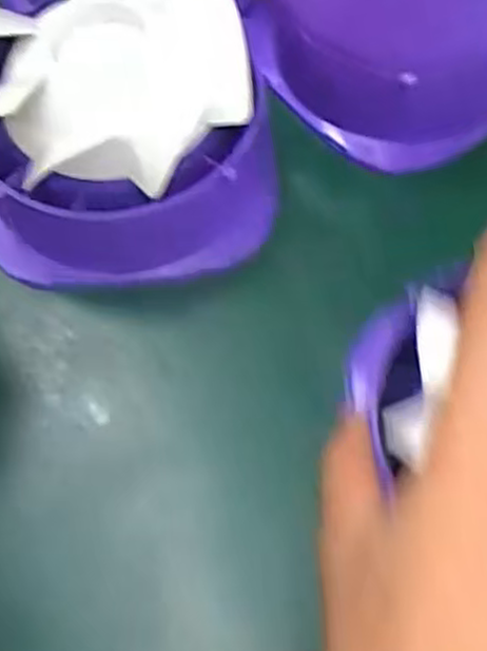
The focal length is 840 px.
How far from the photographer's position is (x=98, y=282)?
1.217 feet

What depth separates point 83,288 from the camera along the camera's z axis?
374 millimetres

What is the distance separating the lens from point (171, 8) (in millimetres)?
345

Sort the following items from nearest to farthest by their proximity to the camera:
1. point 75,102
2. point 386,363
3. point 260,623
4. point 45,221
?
point 386,363 → point 45,221 → point 75,102 → point 260,623

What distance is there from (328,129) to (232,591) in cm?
22.8

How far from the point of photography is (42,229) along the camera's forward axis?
345mm

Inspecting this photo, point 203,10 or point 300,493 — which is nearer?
point 203,10

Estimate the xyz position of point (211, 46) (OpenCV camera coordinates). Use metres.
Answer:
(-0.014, -0.120, 0.360)

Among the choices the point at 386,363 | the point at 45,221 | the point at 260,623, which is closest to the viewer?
the point at 386,363

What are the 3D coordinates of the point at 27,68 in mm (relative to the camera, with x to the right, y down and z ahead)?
(-88, -105, 340)

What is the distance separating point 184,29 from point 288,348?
0.489 ft

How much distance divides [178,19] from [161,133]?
62 millimetres

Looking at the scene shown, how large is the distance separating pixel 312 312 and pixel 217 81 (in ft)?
0.375

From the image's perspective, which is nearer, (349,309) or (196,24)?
(196,24)

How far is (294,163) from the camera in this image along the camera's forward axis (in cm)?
43.1

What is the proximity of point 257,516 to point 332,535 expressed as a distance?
0.159 metres

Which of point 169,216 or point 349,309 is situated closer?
point 169,216

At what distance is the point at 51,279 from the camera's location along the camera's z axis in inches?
14.44

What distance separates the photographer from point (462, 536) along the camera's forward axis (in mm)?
223

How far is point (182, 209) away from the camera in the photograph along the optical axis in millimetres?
340

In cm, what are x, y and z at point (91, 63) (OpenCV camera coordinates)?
(-6.7, -11.4, 36.4)

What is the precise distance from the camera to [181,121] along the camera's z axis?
0.391 m

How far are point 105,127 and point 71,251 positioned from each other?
71 millimetres
